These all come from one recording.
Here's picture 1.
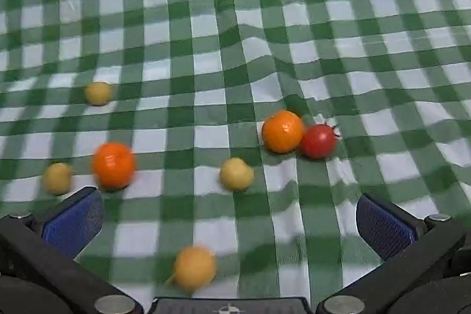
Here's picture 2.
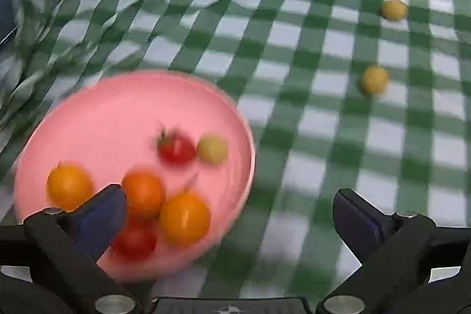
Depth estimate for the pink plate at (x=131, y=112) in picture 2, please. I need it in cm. 35.5
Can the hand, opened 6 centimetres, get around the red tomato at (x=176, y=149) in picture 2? yes
